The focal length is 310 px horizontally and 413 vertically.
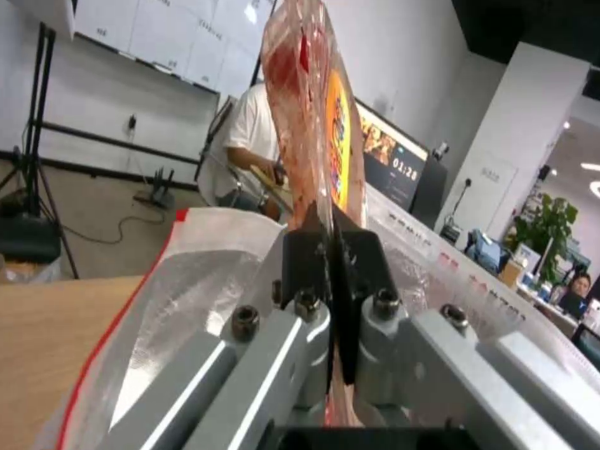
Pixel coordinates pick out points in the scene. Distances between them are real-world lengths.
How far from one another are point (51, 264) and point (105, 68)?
129.0cm

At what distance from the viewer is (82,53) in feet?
7.007

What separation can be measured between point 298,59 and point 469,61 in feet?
21.261

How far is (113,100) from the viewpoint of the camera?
2.390m

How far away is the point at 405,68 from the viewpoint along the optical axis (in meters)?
4.547

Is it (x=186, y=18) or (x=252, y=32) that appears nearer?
(x=186, y=18)

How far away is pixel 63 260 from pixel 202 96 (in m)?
1.673

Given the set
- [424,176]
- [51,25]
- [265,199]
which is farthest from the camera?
[265,199]

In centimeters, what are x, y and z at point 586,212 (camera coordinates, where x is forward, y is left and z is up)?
(487.1, -452.8, 14.6)

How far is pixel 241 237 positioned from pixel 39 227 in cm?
184.1

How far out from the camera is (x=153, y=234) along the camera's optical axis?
2.372 meters

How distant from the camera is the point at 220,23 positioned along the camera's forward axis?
2.632 m

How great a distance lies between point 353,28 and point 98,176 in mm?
2804

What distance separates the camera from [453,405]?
0.068 m

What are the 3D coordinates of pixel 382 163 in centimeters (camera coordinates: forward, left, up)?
(141.6, -37.9, 21.3)

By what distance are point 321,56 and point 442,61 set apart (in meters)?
5.994

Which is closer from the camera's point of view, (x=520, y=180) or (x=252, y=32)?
(x=252, y=32)

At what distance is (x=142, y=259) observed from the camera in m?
2.100

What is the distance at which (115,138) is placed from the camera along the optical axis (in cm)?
251.5

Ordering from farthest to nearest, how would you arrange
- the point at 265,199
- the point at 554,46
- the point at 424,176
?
the point at 554,46
the point at 265,199
the point at 424,176

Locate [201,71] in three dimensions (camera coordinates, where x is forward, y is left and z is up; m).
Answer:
(2.683, 0.863, 1.006)

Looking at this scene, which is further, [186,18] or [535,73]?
[535,73]

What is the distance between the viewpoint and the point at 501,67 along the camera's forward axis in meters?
5.166
